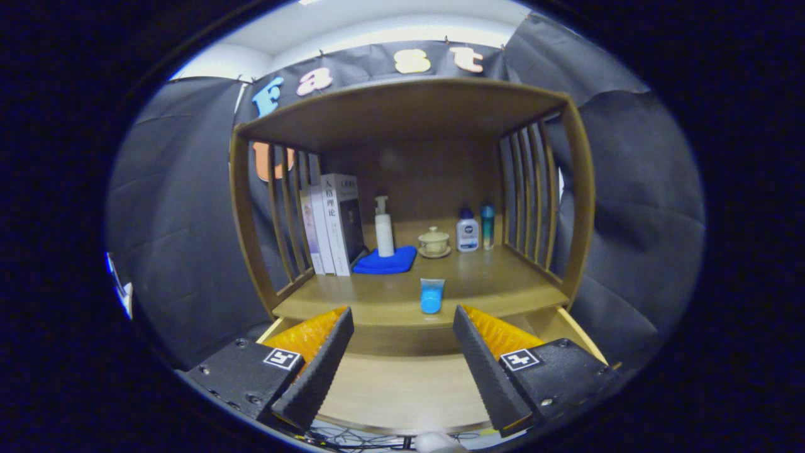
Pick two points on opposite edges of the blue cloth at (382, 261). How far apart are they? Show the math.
Physical size: about 14.5 cm
Edges: (356, 264), (414, 258)
Size in pixels = sqrt((414 - 356)^2 + (264 - 258)^2) = 58 px
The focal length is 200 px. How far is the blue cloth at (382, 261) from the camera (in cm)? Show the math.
Depth = focal length * physical size / size in pixels = 200 * 14.5 / 58 = 50.0 cm
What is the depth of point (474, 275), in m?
0.405
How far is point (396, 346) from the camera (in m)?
0.337
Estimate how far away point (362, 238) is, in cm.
58.6
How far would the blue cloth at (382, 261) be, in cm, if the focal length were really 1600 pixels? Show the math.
Depth = focal length * physical size / size in pixels = 1600 * 14.5 / 58 = 400.0 cm
